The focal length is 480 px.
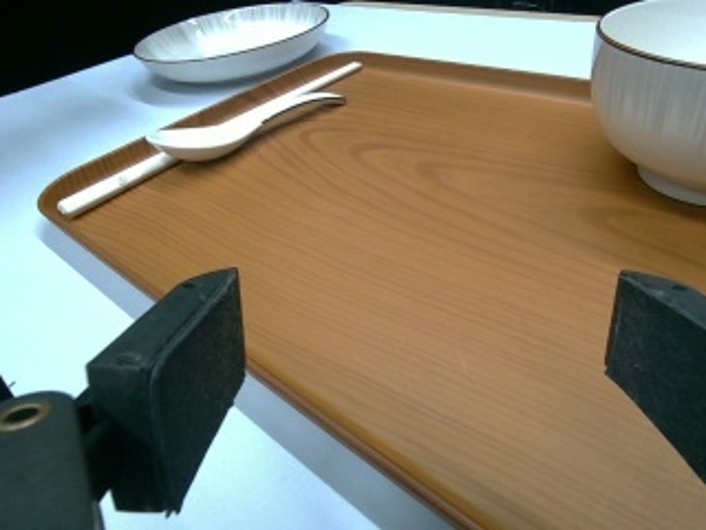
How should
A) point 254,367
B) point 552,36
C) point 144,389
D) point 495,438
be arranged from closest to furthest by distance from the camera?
point 144,389
point 495,438
point 254,367
point 552,36

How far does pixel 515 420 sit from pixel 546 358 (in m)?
0.026

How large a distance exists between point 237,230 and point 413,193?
8.8 cm

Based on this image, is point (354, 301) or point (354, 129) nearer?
point (354, 301)

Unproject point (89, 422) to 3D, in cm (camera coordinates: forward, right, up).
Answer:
(6.7, -3.6, -2.1)

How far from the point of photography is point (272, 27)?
1.593ft

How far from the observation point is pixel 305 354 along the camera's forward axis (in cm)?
16.8

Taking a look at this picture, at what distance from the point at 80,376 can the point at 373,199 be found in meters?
0.144

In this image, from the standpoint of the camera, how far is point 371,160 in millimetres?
270

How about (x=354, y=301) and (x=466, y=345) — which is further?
(x=354, y=301)

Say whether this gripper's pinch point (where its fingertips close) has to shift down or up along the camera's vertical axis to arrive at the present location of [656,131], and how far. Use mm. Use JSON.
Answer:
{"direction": "up", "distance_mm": 58}

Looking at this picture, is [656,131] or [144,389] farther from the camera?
[656,131]

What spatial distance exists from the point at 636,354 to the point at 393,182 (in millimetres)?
175

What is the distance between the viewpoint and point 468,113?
29.8 centimetres

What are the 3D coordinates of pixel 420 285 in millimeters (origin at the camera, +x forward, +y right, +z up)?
(186, 26, -8)

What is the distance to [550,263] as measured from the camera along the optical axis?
18.3cm

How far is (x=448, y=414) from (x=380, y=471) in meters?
0.028

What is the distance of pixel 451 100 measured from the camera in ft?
1.043

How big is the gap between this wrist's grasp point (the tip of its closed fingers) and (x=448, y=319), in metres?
0.063

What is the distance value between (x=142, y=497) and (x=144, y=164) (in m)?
0.264

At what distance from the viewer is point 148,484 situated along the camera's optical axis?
6.8cm

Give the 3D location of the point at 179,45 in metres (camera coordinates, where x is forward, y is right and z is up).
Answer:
(0.474, -0.167, 0.213)

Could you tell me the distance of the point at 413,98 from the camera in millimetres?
331

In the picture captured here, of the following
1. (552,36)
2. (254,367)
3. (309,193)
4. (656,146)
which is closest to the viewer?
(254,367)

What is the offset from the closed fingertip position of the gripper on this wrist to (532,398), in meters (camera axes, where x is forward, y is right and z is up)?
(0.029, 0.038, -0.034)

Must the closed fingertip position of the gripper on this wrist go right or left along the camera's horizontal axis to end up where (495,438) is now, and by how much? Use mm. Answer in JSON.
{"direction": "right", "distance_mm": 24}

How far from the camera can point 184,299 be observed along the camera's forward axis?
84mm
